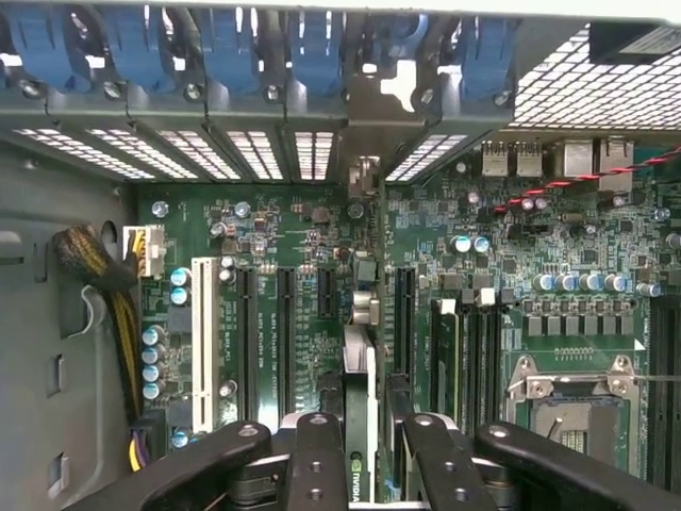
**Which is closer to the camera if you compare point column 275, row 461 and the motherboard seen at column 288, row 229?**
point column 275, row 461

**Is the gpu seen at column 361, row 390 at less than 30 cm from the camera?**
yes

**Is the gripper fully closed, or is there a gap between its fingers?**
The gripper is open, with a gap between its fingers.

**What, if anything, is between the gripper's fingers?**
An upright card with an NVIDIA label is between the gripper's fingers.

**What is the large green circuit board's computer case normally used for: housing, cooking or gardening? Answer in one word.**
Housing

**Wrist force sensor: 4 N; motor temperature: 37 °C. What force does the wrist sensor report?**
The wrist sensor reports a force of 4 N.

